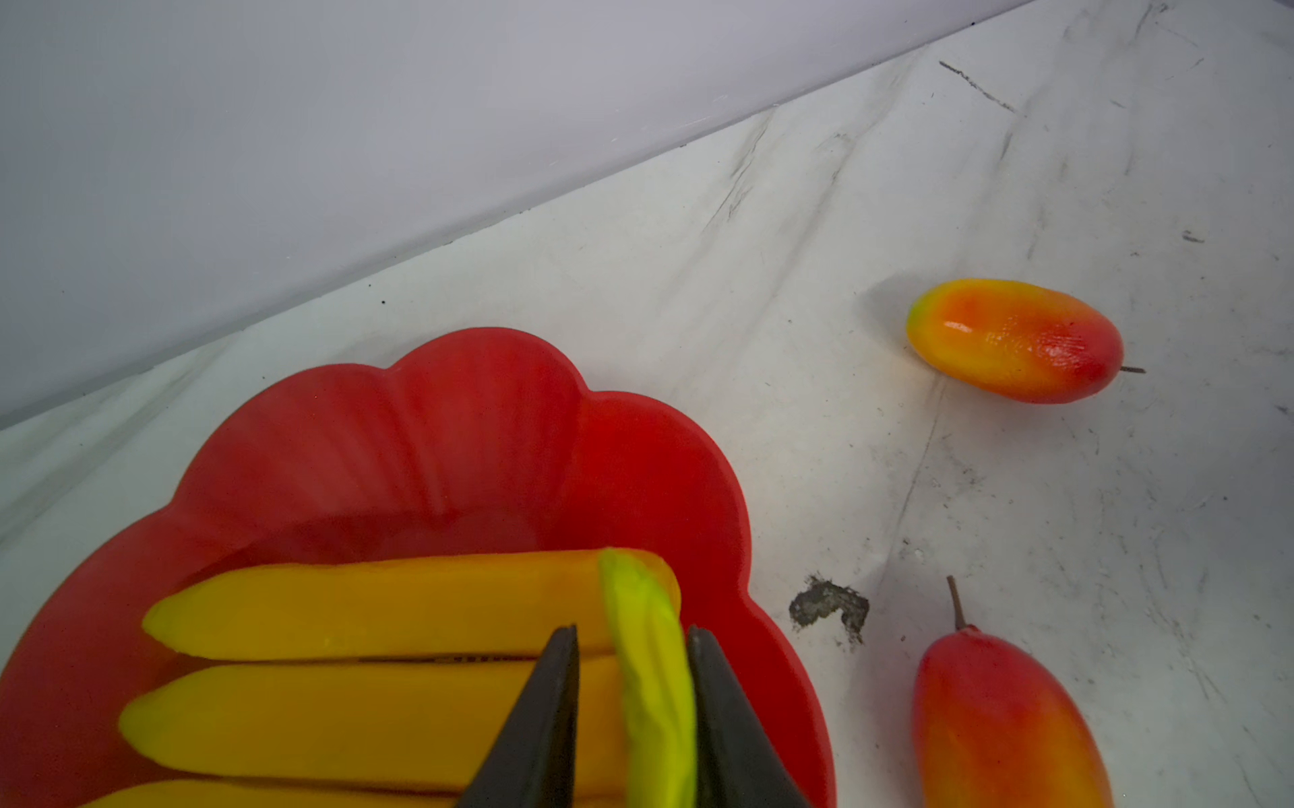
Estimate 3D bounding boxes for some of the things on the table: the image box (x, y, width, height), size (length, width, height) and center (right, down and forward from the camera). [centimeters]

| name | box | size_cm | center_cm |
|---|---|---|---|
| red yellow mango | [907, 279, 216, 124] | [8.0, 4.0, 4.4] | [16.0, -2.1, 21.2] |

